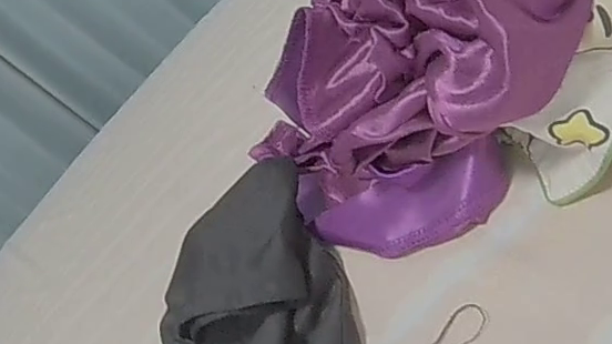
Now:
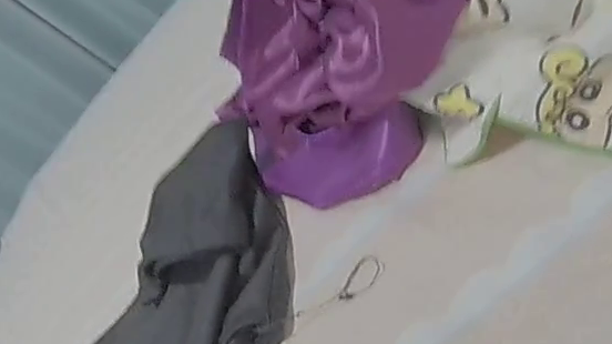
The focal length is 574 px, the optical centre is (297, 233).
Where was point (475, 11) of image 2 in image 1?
[598, 30]
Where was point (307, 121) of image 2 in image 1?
[383, 157]
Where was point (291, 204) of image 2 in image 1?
[348, 254]
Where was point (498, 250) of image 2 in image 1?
out of view
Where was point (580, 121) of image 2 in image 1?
out of view
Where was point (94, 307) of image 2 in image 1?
out of view
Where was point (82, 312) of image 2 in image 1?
out of view
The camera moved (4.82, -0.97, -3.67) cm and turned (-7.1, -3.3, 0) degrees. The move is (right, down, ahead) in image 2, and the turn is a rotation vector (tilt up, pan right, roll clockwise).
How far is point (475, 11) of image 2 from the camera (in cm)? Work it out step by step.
Match in image 1: (598, 30)
Lens distortion: too large to triangulate
Depth by eye ≈ 20.3 cm
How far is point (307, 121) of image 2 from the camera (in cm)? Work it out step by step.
Match in image 1: (383, 157)
Lens distortion: small
Corrected for the turn = (383, 157) rotated by (7.1, 3.3, 0) degrees = (420, 82)
Disparity in x = 420 - 307 = 113 px
Pixels from centre = 420 - 297 = 123 px
Depth = (focal length · move right - pixels from centre · move ahead) / disparity = (574 · 4.82 - 123 · (-3.67)) / 113 = (2766.68 - (-451.41)) / 113 = 3218.09 / 113 = 28.5 cm
